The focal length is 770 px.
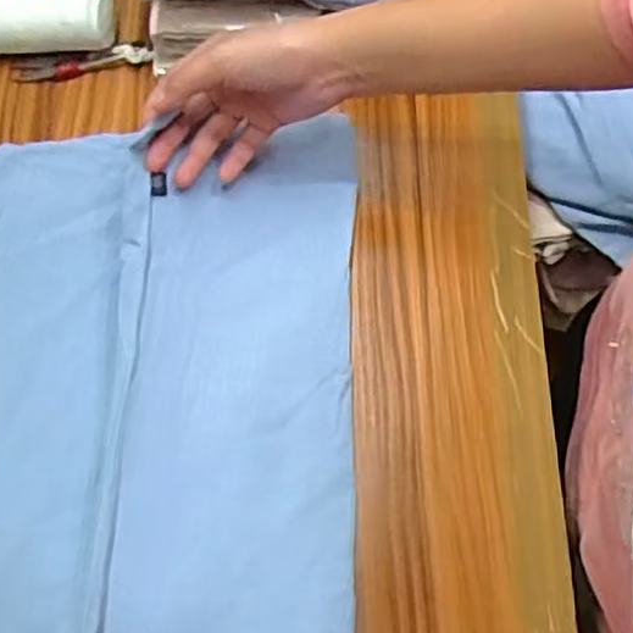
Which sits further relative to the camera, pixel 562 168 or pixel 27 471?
pixel 562 168

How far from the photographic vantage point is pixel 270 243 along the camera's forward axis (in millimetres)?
518

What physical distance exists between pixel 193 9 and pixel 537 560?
431 mm

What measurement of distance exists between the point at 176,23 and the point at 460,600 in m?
0.424

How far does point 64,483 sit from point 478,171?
1.152 feet

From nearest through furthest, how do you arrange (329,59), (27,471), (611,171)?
(329,59), (27,471), (611,171)

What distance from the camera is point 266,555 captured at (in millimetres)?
449

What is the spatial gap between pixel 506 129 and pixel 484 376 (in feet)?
0.624

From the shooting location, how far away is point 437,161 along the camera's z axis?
0.557 metres

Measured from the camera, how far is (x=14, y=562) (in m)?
0.457

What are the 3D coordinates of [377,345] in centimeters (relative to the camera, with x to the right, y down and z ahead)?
(4.0, 1.9, 50.3)

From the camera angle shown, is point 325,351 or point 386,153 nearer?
point 325,351

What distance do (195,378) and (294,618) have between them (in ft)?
0.490

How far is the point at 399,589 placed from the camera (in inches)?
17.90

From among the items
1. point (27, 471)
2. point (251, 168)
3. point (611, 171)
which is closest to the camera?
point (27, 471)

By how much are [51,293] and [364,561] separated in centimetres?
26.7

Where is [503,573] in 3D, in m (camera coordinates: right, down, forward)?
(0.111, 0.152, 0.462)

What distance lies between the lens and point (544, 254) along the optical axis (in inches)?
32.82

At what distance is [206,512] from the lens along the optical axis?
45.6 centimetres

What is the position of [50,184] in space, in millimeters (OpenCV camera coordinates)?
(-189, -94, 545)

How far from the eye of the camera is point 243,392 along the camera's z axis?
0.479m

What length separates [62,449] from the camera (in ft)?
1.579
